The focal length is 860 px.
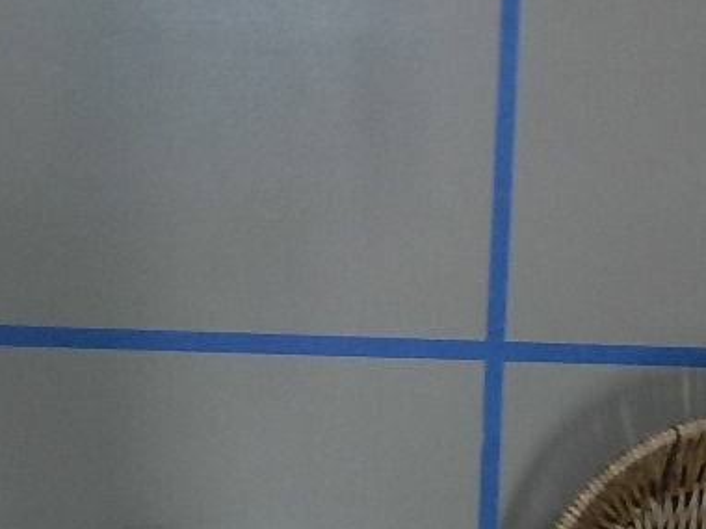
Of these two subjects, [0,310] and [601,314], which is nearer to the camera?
[0,310]

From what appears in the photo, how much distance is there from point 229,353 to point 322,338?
47mm

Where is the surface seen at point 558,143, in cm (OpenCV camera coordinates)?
(10.5, -6.2, 45.2)

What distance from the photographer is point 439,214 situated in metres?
0.441

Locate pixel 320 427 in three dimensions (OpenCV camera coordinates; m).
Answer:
(-0.016, 0.081, 0.422)

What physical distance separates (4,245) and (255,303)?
125 millimetres

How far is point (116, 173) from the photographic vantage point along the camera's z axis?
0.421 metres

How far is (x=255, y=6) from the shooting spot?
43.9 centimetres

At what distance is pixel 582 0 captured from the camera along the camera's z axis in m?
0.461

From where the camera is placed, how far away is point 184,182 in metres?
0.425

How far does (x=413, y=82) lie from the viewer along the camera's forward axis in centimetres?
44.6

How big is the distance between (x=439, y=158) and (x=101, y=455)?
0.736 feet

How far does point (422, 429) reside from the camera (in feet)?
1.406

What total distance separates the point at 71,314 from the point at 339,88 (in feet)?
0.573

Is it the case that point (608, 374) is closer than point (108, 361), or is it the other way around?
point (108, 361)

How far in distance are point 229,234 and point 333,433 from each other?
0.112 m

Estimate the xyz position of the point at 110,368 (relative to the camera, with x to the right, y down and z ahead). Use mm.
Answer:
(-118, 51, 411)

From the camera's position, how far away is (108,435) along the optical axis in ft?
1.336

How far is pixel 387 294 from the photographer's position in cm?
43.3

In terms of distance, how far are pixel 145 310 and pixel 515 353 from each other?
187mm

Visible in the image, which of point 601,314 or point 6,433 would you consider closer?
point 6,433
